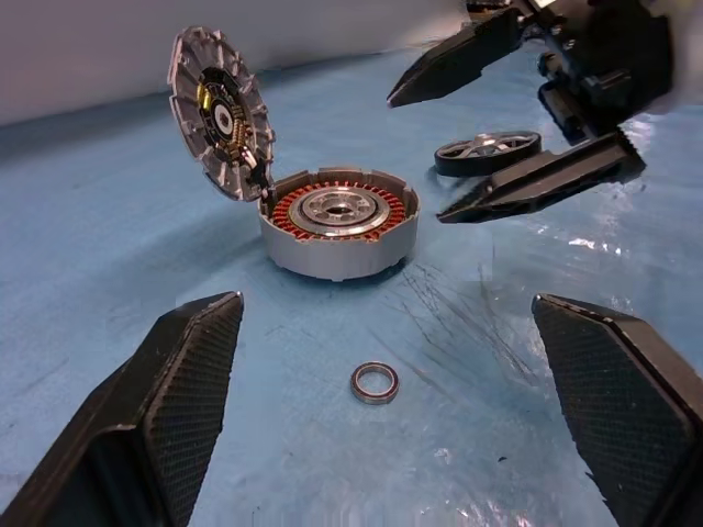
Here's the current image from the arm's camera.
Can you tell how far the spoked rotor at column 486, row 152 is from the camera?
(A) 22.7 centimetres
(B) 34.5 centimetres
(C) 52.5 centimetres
B
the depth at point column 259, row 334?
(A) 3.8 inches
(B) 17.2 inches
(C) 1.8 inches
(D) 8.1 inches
D
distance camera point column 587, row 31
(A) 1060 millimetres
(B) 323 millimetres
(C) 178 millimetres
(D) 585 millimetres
C
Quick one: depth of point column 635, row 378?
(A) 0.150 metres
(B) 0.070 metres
B
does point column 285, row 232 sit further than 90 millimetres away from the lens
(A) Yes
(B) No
A
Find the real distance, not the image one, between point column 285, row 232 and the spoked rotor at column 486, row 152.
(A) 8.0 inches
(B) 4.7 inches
A
